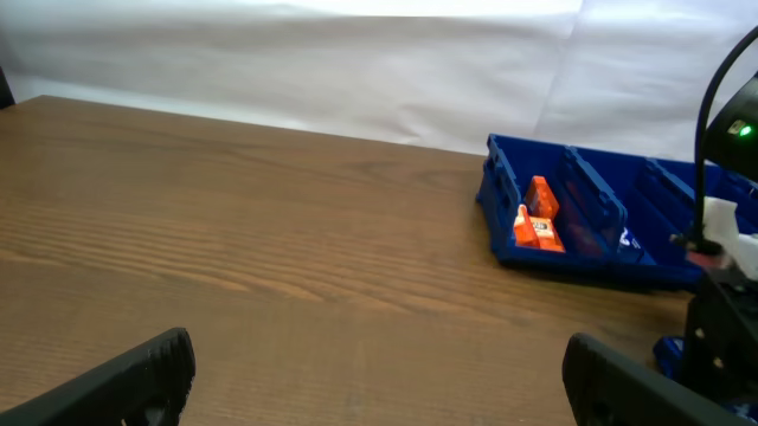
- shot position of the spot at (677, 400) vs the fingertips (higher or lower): lower
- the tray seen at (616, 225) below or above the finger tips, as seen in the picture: above
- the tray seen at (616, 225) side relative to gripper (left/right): right
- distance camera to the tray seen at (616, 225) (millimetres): 354
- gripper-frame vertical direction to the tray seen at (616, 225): down
